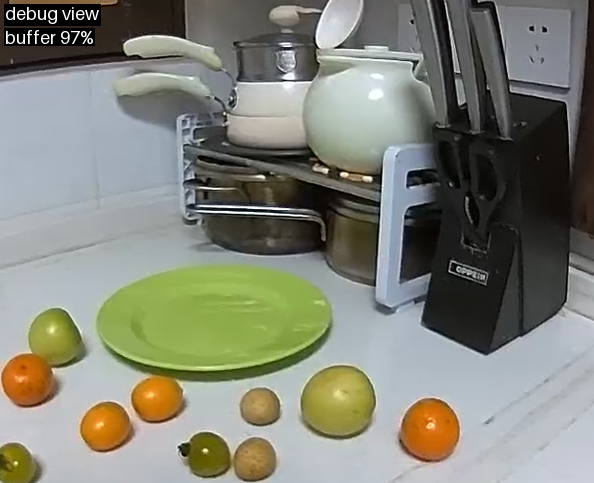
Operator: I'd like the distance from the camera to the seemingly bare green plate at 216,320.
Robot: 541mm
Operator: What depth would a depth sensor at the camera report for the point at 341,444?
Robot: 373mm
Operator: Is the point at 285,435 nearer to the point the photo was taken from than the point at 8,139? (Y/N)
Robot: Y
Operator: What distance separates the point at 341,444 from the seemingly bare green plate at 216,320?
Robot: 210mm
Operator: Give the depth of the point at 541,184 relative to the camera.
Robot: 473mm
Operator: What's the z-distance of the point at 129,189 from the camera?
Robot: 799mm
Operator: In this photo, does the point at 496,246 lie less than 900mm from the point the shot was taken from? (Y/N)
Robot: Y
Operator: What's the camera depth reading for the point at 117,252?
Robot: 733mm
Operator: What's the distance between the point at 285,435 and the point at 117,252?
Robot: 439mm
